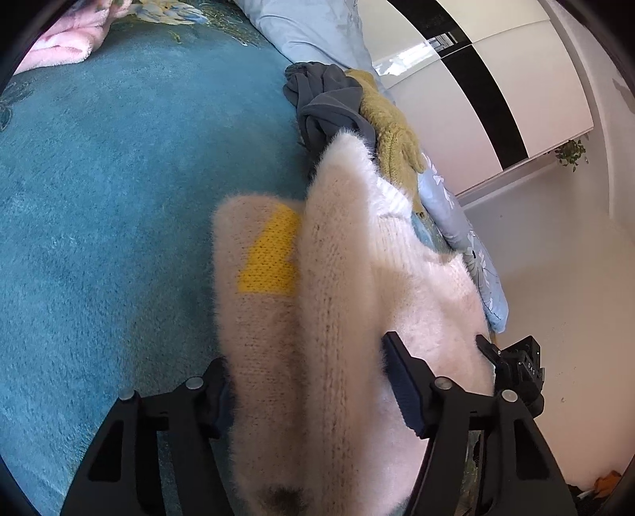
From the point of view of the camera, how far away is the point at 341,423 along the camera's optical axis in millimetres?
75

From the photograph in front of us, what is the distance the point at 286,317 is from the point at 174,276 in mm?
58

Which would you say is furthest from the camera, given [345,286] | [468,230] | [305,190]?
[468,230]

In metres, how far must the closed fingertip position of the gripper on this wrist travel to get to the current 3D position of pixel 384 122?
0.186

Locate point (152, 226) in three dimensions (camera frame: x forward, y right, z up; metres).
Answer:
(0.099, -0.082, 0.022)

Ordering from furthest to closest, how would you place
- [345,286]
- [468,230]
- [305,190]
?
[468,230]
[305,190]
[345,286]

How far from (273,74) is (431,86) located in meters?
1.578

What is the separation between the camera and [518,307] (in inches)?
74.63

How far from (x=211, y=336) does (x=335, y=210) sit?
8.4 centimetres

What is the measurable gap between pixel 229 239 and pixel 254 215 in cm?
1.7

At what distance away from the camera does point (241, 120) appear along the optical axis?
0.598ft

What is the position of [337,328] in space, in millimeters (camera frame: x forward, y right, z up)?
(90, 8, -22)

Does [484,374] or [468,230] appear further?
[468,230]

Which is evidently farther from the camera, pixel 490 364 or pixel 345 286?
pixel 490 364

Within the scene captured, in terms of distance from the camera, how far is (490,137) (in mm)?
1283

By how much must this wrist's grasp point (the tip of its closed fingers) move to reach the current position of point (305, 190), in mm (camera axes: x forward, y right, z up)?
(82, -10, 108)

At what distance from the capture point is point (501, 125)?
3.842 ft

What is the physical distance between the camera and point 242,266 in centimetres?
10.2

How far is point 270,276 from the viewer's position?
10.3 centimetres

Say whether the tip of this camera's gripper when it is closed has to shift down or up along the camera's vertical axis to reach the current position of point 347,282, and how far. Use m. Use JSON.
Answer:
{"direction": "up", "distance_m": 0.030}

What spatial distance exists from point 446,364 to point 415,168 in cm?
22.6

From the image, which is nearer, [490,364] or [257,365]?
[257,365]

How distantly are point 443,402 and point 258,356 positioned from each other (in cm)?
7.1

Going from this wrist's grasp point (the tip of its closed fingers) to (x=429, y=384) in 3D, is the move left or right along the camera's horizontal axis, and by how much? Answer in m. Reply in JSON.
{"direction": "right", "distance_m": 0.041}

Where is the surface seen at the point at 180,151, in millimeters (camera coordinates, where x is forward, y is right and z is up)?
(125, -88, 77)

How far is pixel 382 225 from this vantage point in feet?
0.564

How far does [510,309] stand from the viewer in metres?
1.966
